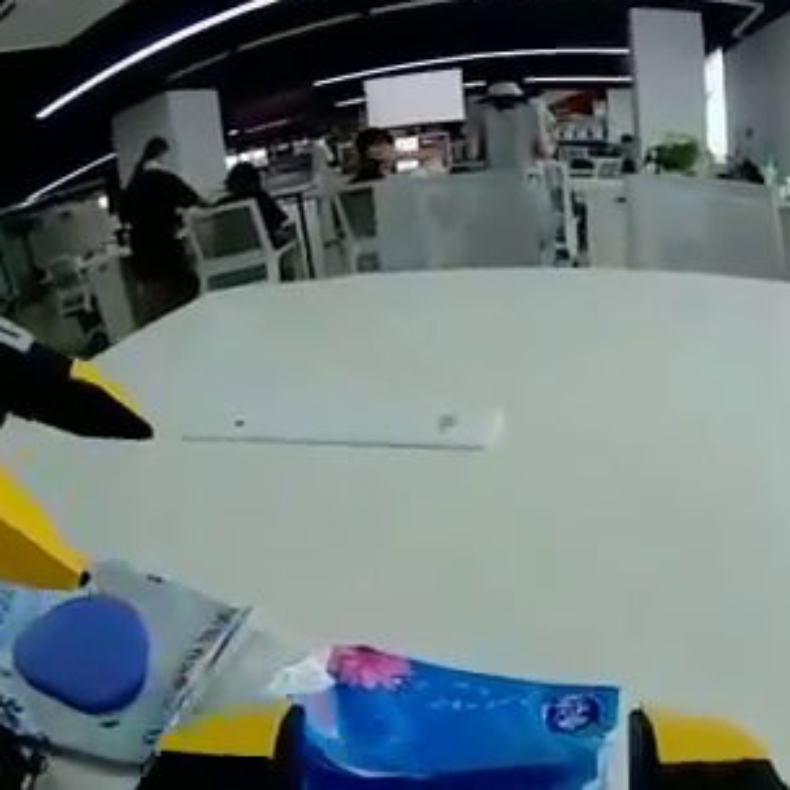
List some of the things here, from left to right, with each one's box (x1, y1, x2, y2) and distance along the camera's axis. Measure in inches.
blue oval object: [13, 595, 151, 715]; 9.7 in
white chair: [42, 255, 96, 317]; 145.9 in
white chair: [185, 200, 294, 294]; 103.9 in
green potted plant: [644, 133, 704, 174]; 107.1 in

